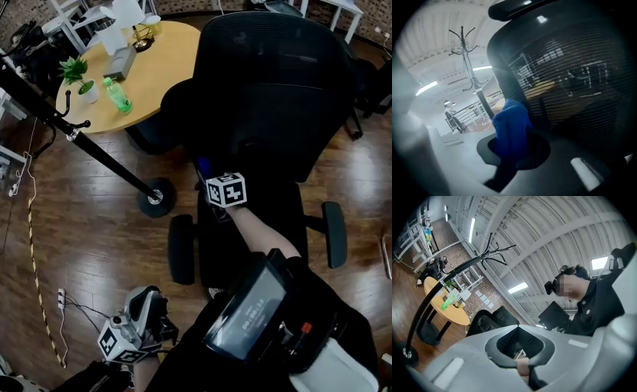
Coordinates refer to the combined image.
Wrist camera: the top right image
**When you look at this photo, can you tell me which of the two, point [480, 94] or point [463, 70], is positioned farther away from the camera that took it?**
point [463, 70]

**Camera-wise, point [470, 65] or point [487, 59], which is closer?**
point [470, 65]

**Can you tell me whether point [493, 76] or point [467, 65] is closer to the camera?**
point [467, 65]

**How far away from the viewer does point [476, 80] sit? Give it in millimetres. No need to be exact. Number only.**
421

**Kindly provide the distance between point [463, 70] and point [470, 65]. Give it in millimetres. No need to be exact. Number only.**
3685

